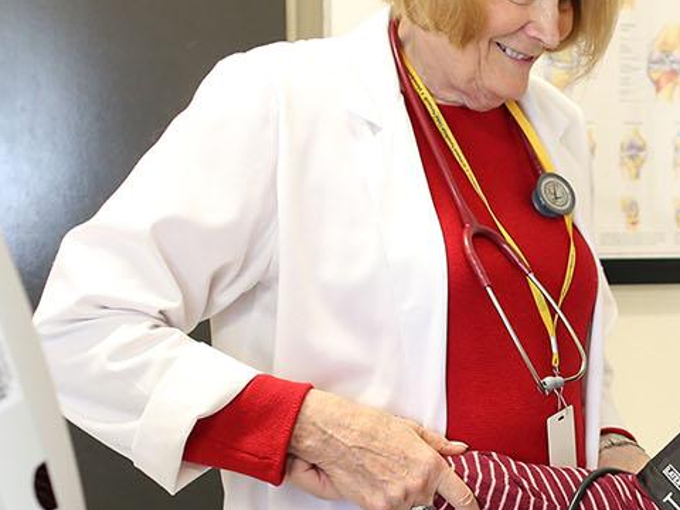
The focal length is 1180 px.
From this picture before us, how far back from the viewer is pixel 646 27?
1.83 meters

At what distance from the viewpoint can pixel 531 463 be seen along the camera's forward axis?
3.89ft

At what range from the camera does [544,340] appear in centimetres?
122

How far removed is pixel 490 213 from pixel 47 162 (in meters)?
0.72

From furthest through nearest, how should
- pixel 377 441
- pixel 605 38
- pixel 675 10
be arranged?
pixel 675 10 > pixel 605 38 > pixel 377 441

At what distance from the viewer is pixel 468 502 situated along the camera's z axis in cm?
108

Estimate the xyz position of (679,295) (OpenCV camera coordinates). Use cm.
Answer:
(57, 7, 193)

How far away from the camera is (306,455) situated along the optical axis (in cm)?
110

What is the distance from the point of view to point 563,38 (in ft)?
4.13

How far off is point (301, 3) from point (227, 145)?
712 mm

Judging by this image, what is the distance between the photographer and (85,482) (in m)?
1.79

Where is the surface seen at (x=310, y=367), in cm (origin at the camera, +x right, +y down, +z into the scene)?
(-2, 11, 119)

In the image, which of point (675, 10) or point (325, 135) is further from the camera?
point (675, 10)

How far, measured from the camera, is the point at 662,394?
196 centimetres

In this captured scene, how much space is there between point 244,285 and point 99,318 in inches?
5.8

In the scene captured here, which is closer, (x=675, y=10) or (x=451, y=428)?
(x=451, y=428)

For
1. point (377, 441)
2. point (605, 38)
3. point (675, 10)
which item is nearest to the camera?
point (377, 441)

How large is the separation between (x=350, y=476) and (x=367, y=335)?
0.15 m

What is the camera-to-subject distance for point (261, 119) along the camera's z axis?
1150 millimetres

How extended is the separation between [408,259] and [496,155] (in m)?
0.20

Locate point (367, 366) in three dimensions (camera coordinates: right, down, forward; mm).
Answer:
(30, 108, 1180)

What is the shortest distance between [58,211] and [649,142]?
2.90 feet

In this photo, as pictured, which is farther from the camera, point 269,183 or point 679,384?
point 679,384
